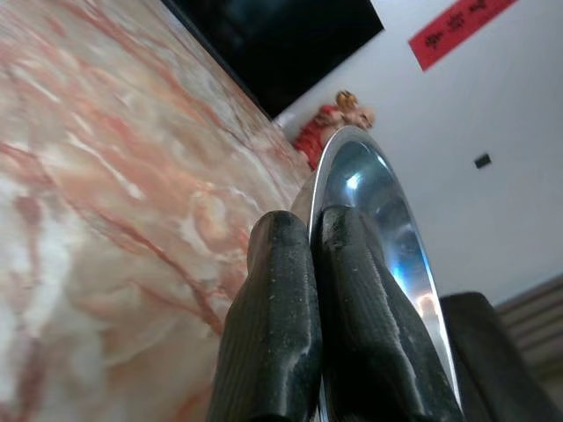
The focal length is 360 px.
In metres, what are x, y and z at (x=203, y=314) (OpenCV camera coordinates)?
(-0.059, 0.071, 0.250)

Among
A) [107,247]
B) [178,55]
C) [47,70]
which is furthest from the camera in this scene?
[178,55]

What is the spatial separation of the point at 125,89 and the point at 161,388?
29.4cm

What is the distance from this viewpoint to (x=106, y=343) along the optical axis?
0.572ft

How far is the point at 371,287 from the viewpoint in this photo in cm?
6.5

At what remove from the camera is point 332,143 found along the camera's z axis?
0.423 feet

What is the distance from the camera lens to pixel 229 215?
14.93 inches

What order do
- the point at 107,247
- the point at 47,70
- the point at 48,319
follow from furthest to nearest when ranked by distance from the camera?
the point at 47,70, the point at 107,247, the point at 48,319

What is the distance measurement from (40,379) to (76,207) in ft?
0.343

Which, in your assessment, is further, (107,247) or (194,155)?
(194,155)

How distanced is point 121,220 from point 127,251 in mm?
26

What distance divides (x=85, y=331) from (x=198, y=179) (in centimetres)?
22.0

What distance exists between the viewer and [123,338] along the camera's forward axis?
0.604 feet

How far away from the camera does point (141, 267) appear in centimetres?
22.6

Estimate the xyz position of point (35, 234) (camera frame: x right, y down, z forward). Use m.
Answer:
(-0.129, 0.010, 0.179)

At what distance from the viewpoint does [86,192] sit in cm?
22.6

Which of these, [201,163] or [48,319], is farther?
[201,163]

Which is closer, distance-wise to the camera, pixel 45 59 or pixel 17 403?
pixel 17 403

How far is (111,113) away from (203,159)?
12.4 cm

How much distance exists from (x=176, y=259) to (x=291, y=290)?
215mm

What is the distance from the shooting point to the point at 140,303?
0.682 feet

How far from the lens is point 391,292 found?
2.59 inches

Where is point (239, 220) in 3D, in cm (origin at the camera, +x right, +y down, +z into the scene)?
(-5.3, 0.7, 39.5)
